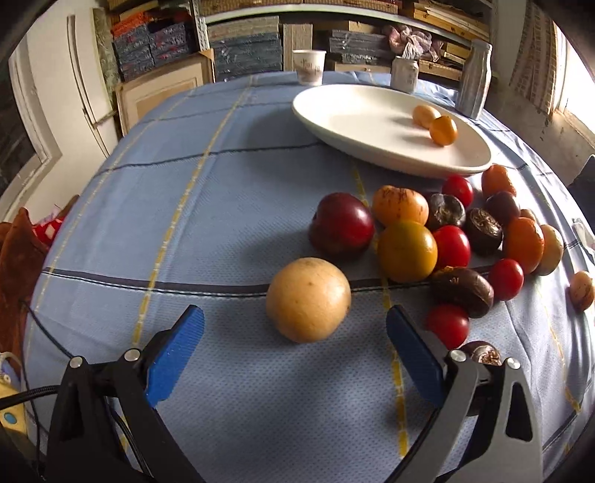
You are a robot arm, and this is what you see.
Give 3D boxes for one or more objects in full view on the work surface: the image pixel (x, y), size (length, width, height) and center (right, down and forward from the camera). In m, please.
pale yellow round fruit: [307, 300]; [0.038, 0.036, 0.031]; [0.006, 0.033, 0.111] m

